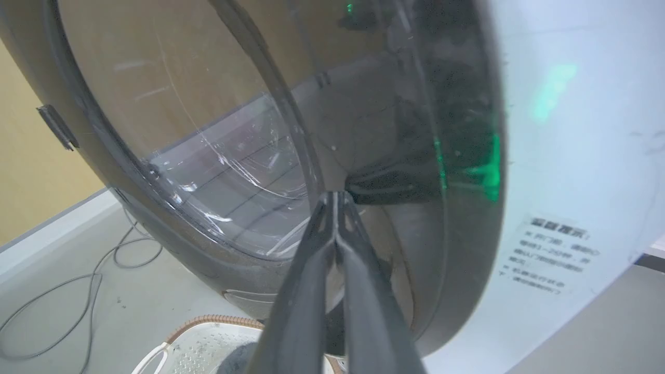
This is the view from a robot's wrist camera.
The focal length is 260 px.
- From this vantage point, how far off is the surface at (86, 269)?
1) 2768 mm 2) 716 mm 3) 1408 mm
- 2)
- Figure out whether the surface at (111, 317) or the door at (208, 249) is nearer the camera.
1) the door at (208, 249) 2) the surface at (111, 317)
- 1)
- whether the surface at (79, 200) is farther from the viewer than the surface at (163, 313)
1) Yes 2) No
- 1)
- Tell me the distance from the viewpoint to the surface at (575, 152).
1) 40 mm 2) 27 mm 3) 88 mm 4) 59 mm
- 3)
